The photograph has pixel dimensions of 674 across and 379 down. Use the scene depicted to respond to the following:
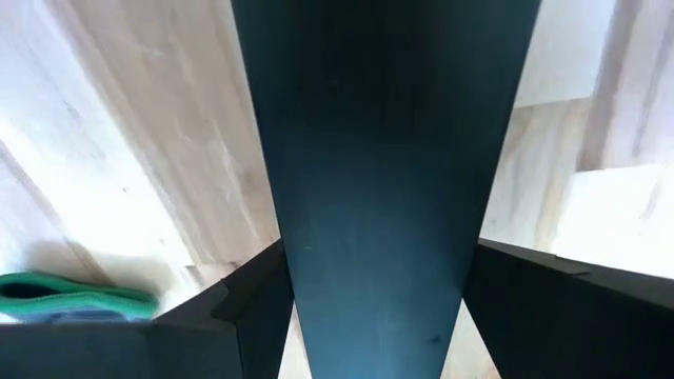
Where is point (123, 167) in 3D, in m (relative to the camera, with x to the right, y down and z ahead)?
(-0.090, -0.010, 0.143)

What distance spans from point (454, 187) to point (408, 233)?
0.61 inches

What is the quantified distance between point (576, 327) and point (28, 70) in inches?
6.99

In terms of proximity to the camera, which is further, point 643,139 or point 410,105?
point 643,139

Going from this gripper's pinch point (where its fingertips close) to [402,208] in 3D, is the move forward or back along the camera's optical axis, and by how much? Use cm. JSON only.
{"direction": "back", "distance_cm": 3.1}

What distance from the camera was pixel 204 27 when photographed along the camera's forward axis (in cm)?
11.2

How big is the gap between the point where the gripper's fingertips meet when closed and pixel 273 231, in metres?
0.066

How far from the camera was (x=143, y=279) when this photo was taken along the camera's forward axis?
0.182 m

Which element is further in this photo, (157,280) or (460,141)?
(157,280)

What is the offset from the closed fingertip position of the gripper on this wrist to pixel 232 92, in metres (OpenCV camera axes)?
(-0.049, -0.055, 0.015)

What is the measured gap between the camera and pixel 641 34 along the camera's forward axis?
0.110m

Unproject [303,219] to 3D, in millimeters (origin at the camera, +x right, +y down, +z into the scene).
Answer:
(-8, 6, 81)

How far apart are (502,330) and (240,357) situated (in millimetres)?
60

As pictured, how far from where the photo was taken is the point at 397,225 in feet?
0.266

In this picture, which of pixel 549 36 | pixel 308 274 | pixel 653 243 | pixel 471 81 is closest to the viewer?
pixel 471 81

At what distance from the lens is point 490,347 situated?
87 millimetres

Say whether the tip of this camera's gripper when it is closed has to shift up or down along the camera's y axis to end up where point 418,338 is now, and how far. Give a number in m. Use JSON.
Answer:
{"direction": "down", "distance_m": 0.026}

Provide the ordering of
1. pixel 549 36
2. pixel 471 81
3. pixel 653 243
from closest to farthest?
pixel 471 81 → pixel 549 36 → pixel 653 243

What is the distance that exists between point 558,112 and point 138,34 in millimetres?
151

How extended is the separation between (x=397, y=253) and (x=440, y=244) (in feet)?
0.035

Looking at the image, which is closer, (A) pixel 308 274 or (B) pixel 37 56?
(A) pixel 308 274

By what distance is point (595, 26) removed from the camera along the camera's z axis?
10.9cm

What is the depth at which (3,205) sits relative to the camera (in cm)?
15.5

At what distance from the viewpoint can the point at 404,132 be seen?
6.7cm

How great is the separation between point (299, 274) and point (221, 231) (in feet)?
0.277

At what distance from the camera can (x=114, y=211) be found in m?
0.156

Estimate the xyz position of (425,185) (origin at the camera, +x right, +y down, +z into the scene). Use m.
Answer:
(0.019, -0.001, 0.075)
